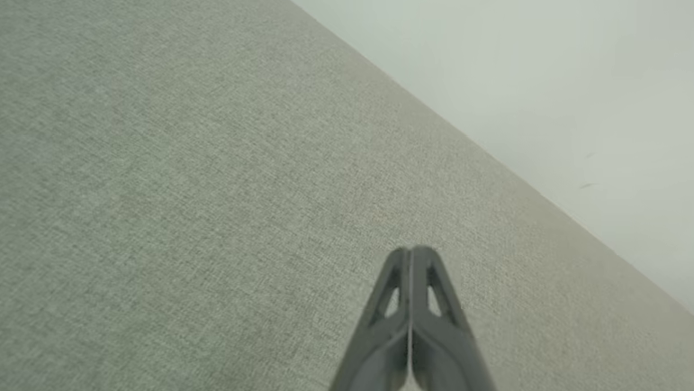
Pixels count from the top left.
Q: Pixel (227, 150) or pixel (367, 42): which one is farther away from the camera? Reply in plain English.
A: pixel (367, 42)
Q: How far is pixel (247, 345) from me, looking through this camera, in mm? A rough figure will do. Reply in plain English.
A: It's 167 millimeters away.
Q: Quick one: depth of pixel (256, 120), in mm? A rough figure will do. Reply in plain English.
A: The depth is 259 millimeters.
Q: Pixel (206, 13) vs pixel (190, 101), which is nearer the lens? Reply in plain English.
A: Pixel (190, 101), I think.
